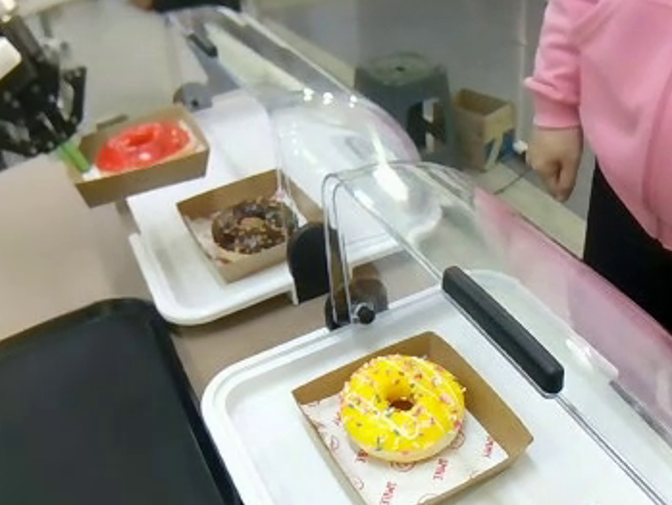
Query: What's the camera depth reading for the red donut at 143,145, in meters? Use a full sentence.
Result: Looking through the camera, the red donut at 143,145 is about 0.684m away.
Query: Of the two, the point at 8,97 and the point at 137,467, which one is farther back? Use a full sentence.
Result: Of the point at 8,97 and the point at 137,467, the camera is farther from the point at 8,97.
Query: distance from the red donut at 143,145 to the point at 466,347, in meters? Use a full sentence.
Result: In the real scene, the red donut at 143,145 and the point at 466,347 are separated by 0.374m, point to point.
Query: i need the depth for the point at 278,444
Report lengths in meters. Use a full sentence.
Result: The estimated depth of the point at 278,444 from the camera is 0.527m.
Query: dist the point at 476,72 to the point at 278,444, in meters? Use a full sentence.
Result: The vector from the point at 476,72 to the point at 278,444 has a length of 2.120m.
Query: The point at 162,423 is how far from the camera, in meters? Use a full sentence.
Result: Looking through the camera, the point at 162,423 is about 0.566m away.
Query: Compared with the point at 557,500, is the point at 466,347 farther from the camera?
Result: yes
Query: How much distance separates the camera from the point at 476,72, in meters? Tell me briefly.
Result: From the lens, the point at 476,72 is about 2.414m away.
